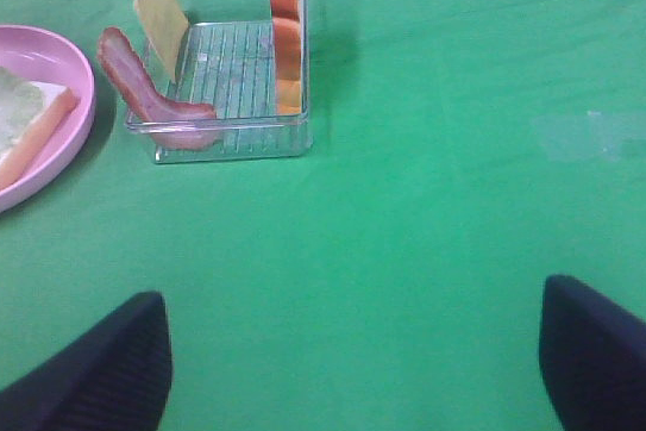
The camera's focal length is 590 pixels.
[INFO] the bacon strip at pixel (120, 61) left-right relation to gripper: Left
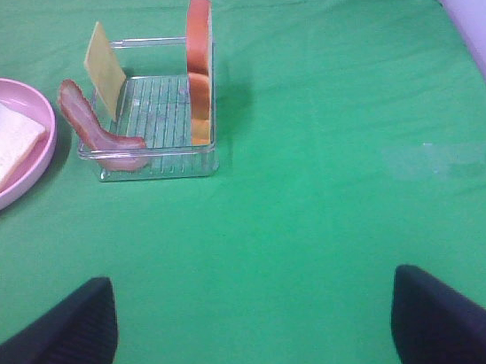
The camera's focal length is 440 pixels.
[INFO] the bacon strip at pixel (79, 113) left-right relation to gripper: Left
